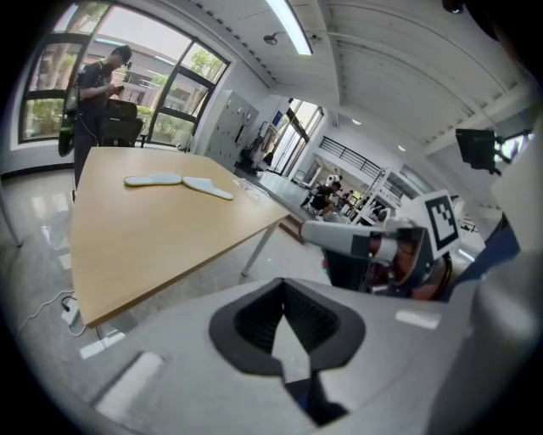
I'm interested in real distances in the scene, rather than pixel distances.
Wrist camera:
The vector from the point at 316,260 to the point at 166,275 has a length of 2.05 m.
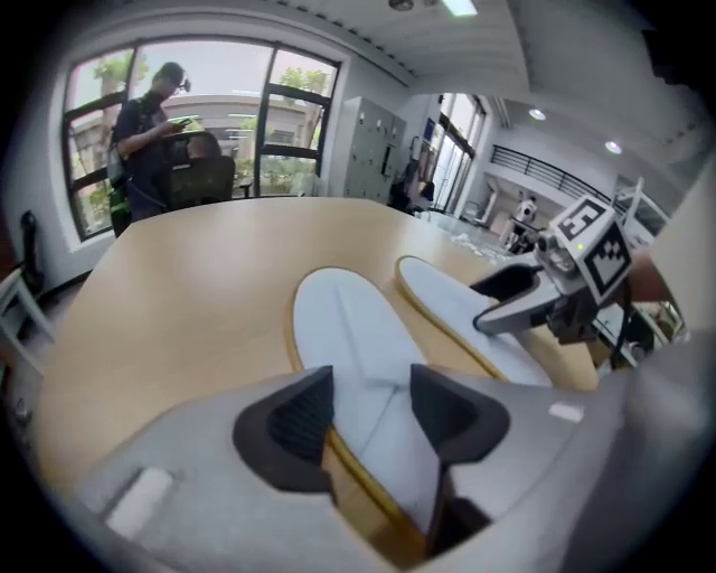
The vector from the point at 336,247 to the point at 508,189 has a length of 8.33 m.
